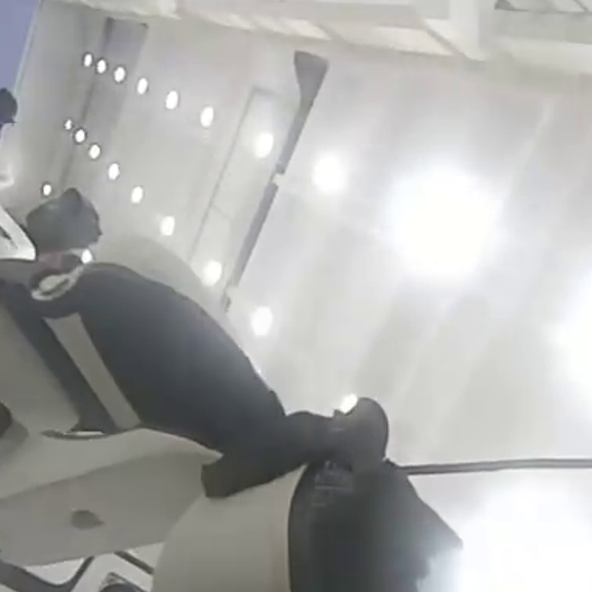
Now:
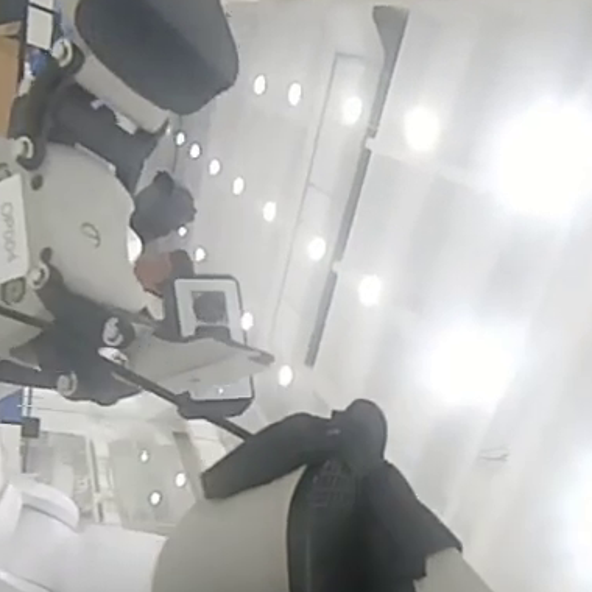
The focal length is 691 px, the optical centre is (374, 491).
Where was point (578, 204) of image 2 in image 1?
[470, 272]
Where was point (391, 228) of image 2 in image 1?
[291, 264]
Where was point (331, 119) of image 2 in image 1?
[241, 148]
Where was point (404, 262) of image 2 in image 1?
[299, 299]
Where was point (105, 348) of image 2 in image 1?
moved
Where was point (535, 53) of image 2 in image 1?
[443, 127]
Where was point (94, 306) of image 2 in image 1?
moved
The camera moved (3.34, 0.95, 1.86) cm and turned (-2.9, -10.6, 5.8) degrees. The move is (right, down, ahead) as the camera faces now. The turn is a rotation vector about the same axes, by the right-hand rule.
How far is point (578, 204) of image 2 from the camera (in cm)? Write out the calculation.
Same point in image 1: (470, 272)
Lens distortion: small
With the camera's turn undone = (470, 272) rotated by (2.9, 10.6, -5.8) degrees = (582, 207)
Parallax in x = 582 − 578 = 4 px, too small to triangulate
Depth ≈ 441.6 cm
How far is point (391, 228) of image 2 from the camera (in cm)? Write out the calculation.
Same point in image 1: (291, 264)
Lens distortion: small
With the camera's turn undone = (291, 264) rotated by (2.9, 10.6, -5.8) degrees = (394, 230)
Parallax in x = 394 − 391 = 3 px, too small to triangulate
Depth ≈ 575.1 cm
